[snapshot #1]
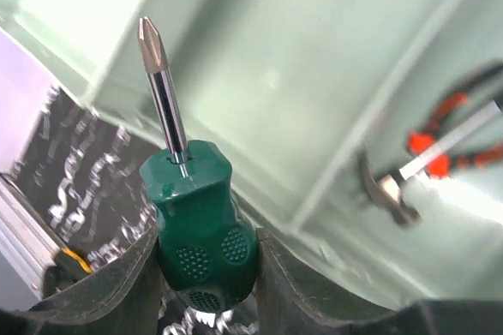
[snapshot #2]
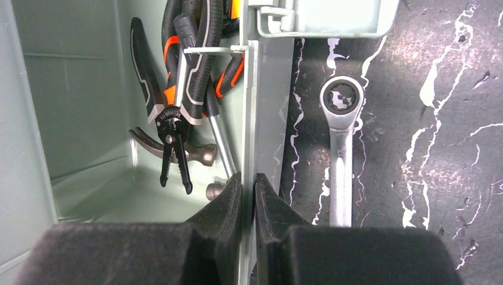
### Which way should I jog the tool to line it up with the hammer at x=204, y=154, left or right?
Left.

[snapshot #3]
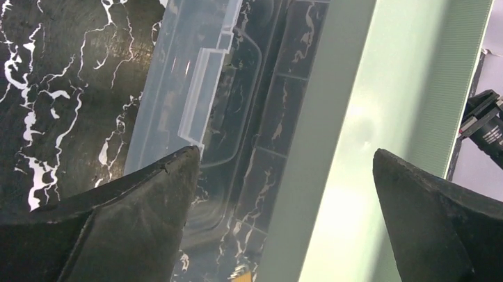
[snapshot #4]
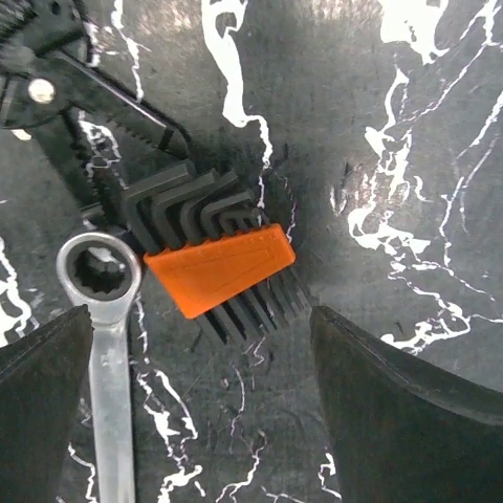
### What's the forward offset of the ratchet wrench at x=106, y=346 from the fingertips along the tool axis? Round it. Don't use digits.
One centimetre.

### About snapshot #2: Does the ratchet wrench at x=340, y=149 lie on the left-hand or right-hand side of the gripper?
Right.

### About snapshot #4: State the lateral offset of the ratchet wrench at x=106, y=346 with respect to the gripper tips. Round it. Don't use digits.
Left: three centimetres.

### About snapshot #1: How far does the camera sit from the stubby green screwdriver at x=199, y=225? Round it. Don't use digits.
Eleven centimetres.

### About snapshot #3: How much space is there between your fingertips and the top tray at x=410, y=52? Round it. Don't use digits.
Twenty-one centimetres.

